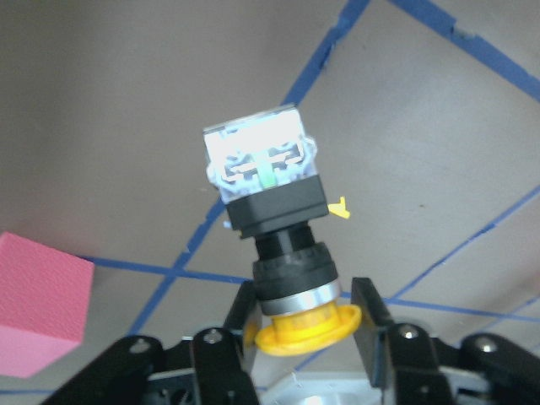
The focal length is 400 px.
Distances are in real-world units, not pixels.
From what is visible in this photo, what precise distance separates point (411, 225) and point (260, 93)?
0.610ft

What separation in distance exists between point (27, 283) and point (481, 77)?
0.29 metres

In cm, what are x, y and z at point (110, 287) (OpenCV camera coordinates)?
(-12.8, 6.6, 30.2)

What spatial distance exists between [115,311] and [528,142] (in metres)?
0.34

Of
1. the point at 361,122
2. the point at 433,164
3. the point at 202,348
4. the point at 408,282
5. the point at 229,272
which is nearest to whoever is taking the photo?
the point at 202,348

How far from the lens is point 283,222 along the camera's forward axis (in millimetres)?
124

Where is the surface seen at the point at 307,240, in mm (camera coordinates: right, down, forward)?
(10, 13, 130)

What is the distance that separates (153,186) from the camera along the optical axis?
0.24 metres

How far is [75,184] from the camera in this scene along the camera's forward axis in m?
0.22

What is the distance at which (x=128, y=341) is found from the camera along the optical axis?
10.7 centimetres

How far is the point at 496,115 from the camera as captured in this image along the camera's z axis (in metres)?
0.25

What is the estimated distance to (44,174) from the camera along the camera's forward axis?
215mm

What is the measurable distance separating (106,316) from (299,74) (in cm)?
26.0

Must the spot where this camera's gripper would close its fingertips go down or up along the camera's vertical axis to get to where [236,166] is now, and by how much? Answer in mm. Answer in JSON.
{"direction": "up", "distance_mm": 50}

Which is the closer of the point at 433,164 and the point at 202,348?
the point at 202,348

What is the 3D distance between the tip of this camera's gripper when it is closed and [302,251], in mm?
40

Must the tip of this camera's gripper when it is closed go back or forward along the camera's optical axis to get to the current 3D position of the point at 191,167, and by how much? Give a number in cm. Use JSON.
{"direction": "forward", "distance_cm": 7.3}

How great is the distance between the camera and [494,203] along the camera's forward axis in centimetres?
32.7

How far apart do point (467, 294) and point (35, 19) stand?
47.0 cm

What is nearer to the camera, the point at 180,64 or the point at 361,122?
the point at 180,64

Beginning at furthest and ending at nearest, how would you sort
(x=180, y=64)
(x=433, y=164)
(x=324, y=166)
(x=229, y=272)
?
(x=229, y=272) → (x=433, y=164) → (x=324, y=166) → (x=180, y=64)

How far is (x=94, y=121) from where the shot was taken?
19.8 cm

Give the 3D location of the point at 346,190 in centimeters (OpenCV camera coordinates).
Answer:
(4.8, -0.8, 27.6)

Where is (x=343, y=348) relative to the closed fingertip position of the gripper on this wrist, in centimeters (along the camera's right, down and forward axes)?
(7.3, 14.8, 34.0)

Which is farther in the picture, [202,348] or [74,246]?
[74,246]

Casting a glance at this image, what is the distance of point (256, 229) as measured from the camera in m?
0.12

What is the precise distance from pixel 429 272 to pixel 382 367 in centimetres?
30.6
